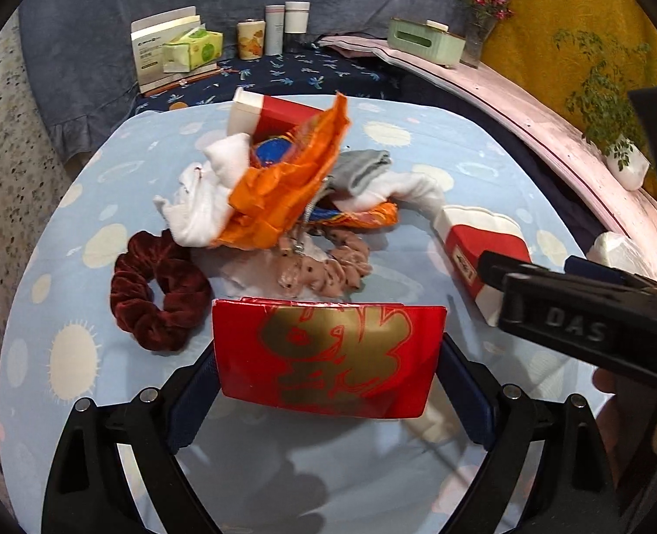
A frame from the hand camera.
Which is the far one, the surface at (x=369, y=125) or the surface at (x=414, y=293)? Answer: the surface at (x=369, y=125)
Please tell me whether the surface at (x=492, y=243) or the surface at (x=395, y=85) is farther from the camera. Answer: the surface at (x=395, y=85)
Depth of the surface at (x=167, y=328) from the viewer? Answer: approximately 5.1 in
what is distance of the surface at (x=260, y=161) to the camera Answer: approximately 6.5 in
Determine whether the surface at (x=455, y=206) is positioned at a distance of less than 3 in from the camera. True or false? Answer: false
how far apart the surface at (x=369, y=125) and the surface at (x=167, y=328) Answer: approximately 12.4 in
